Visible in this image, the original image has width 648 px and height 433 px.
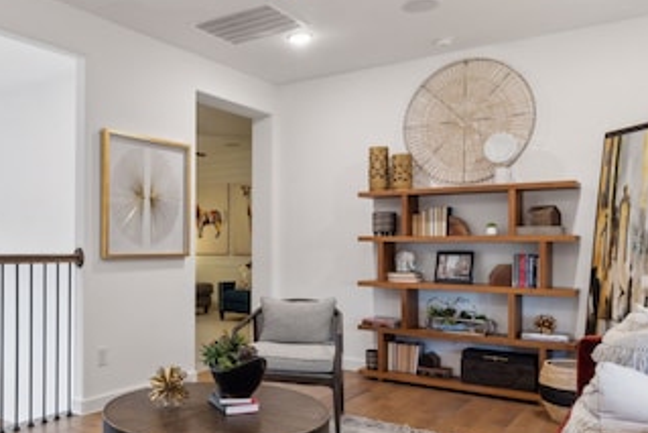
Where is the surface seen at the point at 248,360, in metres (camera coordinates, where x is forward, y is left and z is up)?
(2.48, 0.33, -0.61)

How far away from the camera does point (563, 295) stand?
4.50 m

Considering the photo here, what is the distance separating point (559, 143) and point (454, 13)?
132 cm

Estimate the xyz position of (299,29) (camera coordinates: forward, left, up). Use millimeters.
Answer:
(4416, 209, 1350)

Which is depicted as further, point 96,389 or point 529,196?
point 529,196

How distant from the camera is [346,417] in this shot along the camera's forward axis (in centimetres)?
388

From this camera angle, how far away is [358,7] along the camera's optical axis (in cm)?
408

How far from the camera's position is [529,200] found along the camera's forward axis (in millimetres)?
4963

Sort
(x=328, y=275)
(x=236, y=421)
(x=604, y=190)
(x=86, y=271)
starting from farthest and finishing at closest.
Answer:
(x=328, y=275) > (x=604, y=190) > (x=86, y=271) > (x=236, y=421)

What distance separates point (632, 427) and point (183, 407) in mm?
1678

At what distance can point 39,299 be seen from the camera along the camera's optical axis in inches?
193

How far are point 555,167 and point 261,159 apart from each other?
2591 millimetres

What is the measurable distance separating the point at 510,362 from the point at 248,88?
10.4ft

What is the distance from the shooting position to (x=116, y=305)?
4009mm

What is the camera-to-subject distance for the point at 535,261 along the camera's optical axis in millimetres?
4731

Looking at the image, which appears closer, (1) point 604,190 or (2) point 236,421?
(2) point 236,421

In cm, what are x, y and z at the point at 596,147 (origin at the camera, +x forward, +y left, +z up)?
(475, -190, 48)

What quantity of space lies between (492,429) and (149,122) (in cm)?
311

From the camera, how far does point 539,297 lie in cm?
484

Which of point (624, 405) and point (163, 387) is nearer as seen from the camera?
point (624, 405)

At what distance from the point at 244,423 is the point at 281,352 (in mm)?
1280

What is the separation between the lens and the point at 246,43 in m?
4.66

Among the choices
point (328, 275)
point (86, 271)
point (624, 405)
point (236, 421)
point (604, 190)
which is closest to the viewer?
point (624, 405)
